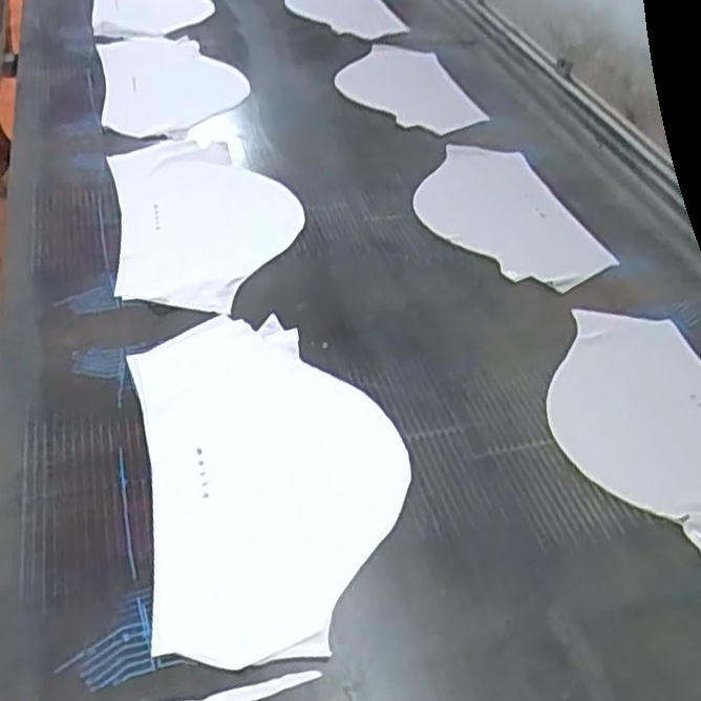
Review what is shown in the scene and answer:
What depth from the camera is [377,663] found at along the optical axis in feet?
2.221

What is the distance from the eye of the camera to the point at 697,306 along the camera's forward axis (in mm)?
1171

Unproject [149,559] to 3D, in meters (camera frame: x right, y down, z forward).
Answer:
(-0.201, 0.210, 0.731)

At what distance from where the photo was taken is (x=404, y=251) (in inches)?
47.85

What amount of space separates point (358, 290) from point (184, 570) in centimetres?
48.5

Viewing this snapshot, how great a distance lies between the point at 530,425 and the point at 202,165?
743mm

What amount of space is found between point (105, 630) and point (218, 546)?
174 mm

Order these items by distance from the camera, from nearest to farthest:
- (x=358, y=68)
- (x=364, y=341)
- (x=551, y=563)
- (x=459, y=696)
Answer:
(x=459, y=696) < (x=551, y=563) < (x=364, y=341) < (x=358, y=68)

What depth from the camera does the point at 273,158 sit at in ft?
4.678

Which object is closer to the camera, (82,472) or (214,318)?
(82,472)

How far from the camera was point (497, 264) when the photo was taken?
1.216 meters

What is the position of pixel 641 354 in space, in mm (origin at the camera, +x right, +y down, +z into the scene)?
(421, 5, 1054)

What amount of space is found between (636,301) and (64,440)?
86.3cm

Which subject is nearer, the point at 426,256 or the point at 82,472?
the point at 82,472

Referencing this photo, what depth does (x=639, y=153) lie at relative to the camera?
164.2 centimetres

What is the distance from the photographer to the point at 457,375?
3.197ft

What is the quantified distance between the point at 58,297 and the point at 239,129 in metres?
0.611

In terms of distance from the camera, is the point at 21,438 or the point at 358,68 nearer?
the point at 21,438

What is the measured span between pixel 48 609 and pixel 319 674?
261mm

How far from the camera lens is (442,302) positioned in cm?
108.1

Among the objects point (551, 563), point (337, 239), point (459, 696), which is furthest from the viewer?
point (337, 239)

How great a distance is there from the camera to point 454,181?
1424mm

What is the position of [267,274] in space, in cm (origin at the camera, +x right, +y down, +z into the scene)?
(-12.7, -11.6, 111.2)
